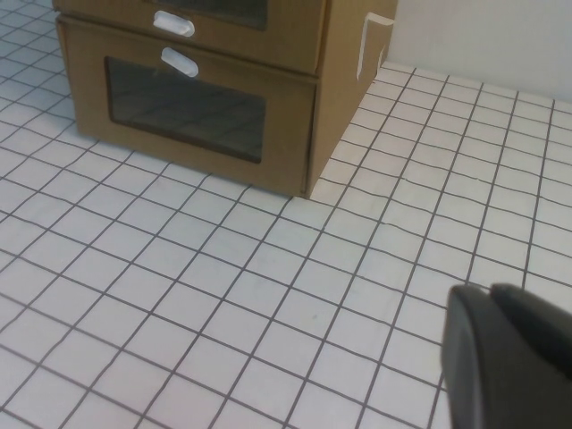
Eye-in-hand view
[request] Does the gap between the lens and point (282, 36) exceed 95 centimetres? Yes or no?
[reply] no
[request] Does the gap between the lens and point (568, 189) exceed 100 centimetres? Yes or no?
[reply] no
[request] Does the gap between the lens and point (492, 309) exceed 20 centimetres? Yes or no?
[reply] no
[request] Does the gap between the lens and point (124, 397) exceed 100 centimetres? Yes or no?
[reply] no
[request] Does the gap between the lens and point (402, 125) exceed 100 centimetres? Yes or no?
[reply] no
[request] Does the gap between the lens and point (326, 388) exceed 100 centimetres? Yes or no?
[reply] no
